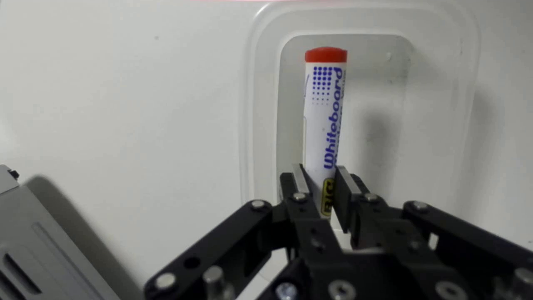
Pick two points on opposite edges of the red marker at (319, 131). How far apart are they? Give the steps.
True size ~ 1.8 cm
Edges: (303, 131), (340, 133)
Size in pixels = sqrt((340 - 303)**2 + (133 - 131)**2) = 37 px
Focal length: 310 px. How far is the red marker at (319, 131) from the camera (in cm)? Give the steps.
Distance = focal length * true size / size in pixels = 310 * 1.8 / 37 = 15.1 cm
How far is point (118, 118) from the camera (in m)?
0.243
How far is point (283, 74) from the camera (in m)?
0.212
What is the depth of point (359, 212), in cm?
12.5
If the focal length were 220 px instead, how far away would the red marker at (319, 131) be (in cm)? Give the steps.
Distance = focal length * true size / size in pixels = 220 * 1.8 / 37 = 10.7 cm
